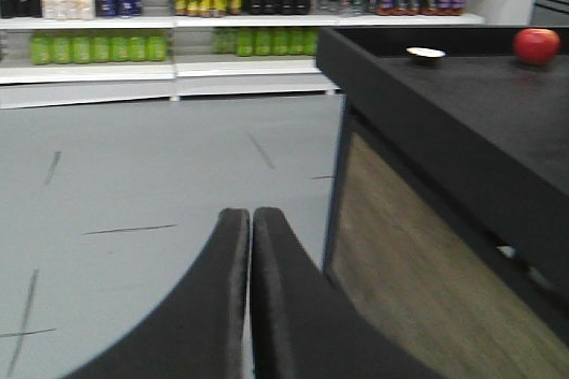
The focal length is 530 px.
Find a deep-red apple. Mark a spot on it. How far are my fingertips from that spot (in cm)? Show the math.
Where the fingertips would meet: at (251, 249), depth: about 12.0 cm
Deep-red apple: at (536, 45), depth: about 123.7 cm
Forward = object depth - fingertip depth = 123.7 - 12.0 = 111.7 cm
Right of the fingertips: about 65.7 cm
Down from the fingertips: about -19.5 cm
Distance = sqrt(forward^2 + right^2 + down^2) = sqrt(111.7^2 + 65.7^2 + (-19.5)^2) = 131.0 cm
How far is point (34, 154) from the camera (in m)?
2.201
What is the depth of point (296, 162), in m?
2.212
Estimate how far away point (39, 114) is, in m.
2.580
